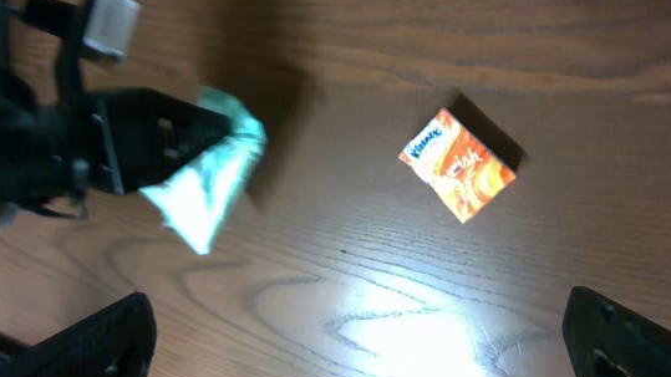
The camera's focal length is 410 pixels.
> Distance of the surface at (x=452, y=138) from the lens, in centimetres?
29.0 cm
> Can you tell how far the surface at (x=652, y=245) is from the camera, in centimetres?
27.1 cm
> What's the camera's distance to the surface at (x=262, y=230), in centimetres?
40.6 cm
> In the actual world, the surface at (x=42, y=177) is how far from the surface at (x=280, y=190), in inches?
7.5 in
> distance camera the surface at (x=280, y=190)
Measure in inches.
15.4 in
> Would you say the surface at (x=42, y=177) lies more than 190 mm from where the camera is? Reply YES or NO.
YES
